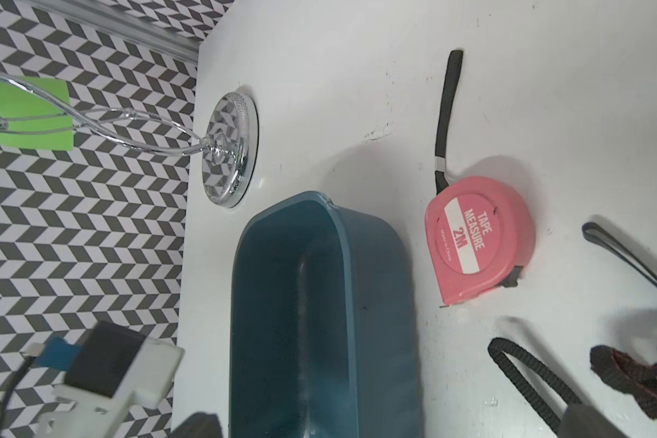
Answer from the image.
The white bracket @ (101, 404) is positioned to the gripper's left.
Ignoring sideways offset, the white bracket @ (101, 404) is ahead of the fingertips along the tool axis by 0.058 meters.
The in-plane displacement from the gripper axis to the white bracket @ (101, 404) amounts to 0.132 meters left and 0.073 meters down.
